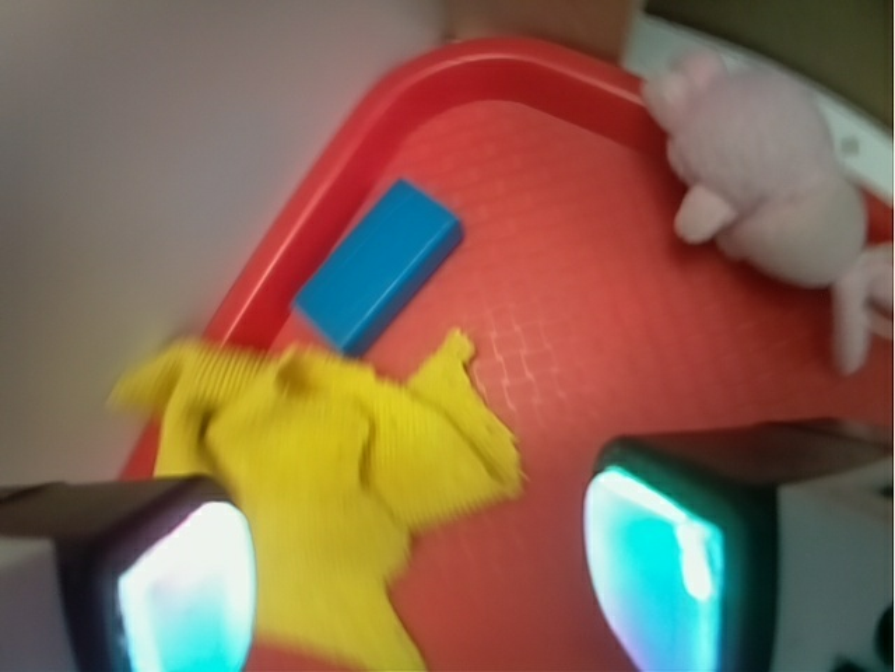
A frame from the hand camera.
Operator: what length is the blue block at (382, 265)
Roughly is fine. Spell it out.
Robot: Six centimetres
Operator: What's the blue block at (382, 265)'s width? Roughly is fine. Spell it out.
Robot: Three centimetres
